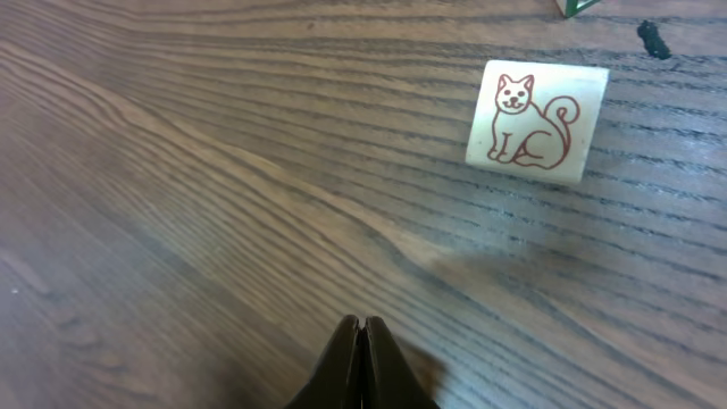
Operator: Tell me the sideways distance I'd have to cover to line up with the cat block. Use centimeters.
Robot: Probably 4.7 centimeters right.
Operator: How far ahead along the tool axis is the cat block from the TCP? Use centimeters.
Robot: Roughly 2.5 centimeters ahead of the tips.
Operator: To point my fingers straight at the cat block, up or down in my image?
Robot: Needs to go up.
